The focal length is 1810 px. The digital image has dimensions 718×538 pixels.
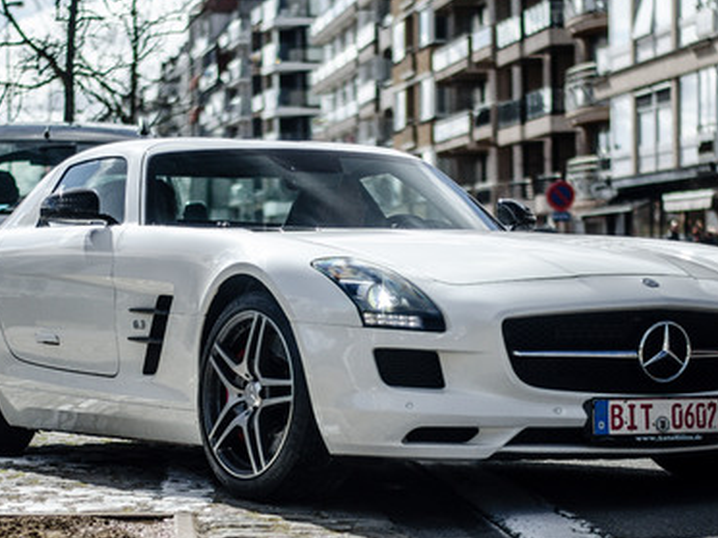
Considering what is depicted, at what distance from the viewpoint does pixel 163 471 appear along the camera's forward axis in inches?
313

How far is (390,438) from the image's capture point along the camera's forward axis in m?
6.27

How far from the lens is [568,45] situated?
61.9 meters

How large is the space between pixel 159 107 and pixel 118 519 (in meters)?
30.0

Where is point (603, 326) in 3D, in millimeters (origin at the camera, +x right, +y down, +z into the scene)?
(871, 207, 6465)

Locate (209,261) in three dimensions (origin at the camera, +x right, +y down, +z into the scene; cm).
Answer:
(-58, -3, 706)

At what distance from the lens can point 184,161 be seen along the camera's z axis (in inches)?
315

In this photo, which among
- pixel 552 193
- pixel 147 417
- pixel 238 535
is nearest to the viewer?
pixel 238 535

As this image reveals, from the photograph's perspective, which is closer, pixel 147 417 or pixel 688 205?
pixel 147 417

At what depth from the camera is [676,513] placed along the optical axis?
20.9 ft

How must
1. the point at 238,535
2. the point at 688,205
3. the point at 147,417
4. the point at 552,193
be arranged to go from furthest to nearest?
the point at 688,205, the point at 552,193, the point at 147,417, the point at 238,535

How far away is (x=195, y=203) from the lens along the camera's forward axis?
25.5 feet

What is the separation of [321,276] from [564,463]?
7.74ft

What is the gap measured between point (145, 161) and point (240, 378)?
1608mm

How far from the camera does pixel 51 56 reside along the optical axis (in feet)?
87.6

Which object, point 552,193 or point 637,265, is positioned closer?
point 637,265

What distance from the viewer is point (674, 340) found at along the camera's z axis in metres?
6.54

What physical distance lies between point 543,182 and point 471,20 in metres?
13.0

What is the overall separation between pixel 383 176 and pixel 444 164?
71.2 meters

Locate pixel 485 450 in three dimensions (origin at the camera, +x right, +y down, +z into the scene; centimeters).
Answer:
(44, 63, 625)

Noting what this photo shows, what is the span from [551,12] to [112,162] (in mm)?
54777

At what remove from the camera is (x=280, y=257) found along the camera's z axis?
6.67 m

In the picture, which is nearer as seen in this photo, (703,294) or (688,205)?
(703,294)
